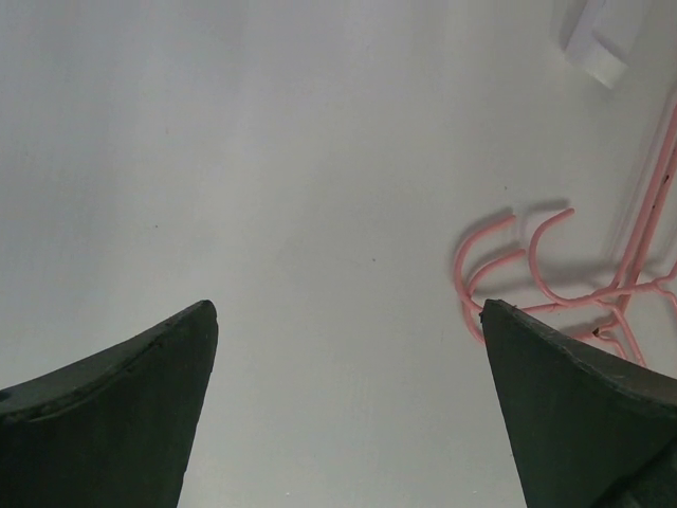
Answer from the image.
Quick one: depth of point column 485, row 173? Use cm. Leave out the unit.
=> 26.2
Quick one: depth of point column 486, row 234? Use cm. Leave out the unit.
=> 26.3
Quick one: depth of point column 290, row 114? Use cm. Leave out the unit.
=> 24.1
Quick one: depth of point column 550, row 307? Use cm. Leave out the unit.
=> 27.2
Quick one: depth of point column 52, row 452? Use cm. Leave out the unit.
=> 6.9
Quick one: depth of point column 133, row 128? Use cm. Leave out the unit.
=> 22.7
